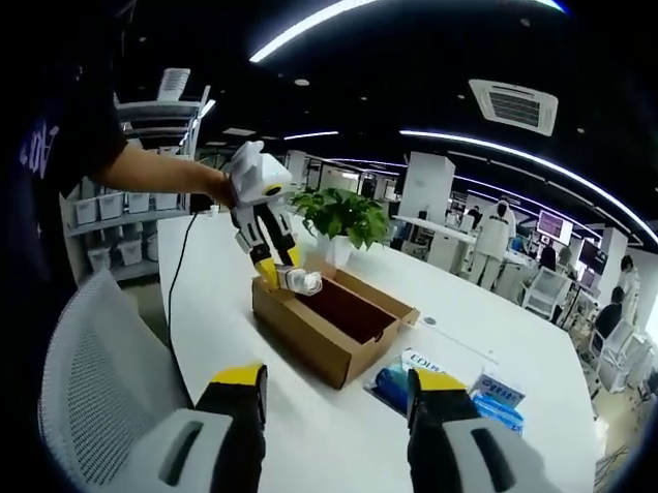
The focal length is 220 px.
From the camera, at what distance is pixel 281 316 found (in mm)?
398

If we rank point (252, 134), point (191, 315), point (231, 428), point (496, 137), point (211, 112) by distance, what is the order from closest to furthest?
point (231, 428) < point (191, 315) < point (496, 137) < point (211, 112) < point (252, 134)

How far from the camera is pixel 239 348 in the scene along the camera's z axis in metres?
0.36

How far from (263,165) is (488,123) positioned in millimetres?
3882

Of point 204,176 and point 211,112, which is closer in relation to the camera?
point 204,176

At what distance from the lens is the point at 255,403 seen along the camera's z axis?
6.4cm

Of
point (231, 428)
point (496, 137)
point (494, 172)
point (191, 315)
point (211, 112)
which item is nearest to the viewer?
point (231, 428)

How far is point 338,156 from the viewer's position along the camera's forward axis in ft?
19.80

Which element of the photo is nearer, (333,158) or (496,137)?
(496,137)

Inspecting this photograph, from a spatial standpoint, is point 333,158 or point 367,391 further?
point 333,158

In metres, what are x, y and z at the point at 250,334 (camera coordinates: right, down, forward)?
(-0.164, 0.179, 0.407)

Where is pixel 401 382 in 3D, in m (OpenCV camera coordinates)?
(0.115, 0.215, 0.283)

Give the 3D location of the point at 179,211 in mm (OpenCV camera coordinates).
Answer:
(-1484, -384, 1787)

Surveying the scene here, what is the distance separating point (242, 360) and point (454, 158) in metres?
6.44

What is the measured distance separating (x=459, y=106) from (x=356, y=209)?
3.06 metres

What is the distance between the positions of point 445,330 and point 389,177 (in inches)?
231.34

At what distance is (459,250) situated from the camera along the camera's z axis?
9.749ft

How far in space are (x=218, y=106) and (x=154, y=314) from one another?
14.346ft

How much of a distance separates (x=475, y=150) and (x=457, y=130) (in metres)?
1.32

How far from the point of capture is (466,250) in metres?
3.13

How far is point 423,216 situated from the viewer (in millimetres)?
5077

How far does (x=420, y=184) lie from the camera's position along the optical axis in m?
5.30

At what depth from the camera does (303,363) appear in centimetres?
35.9
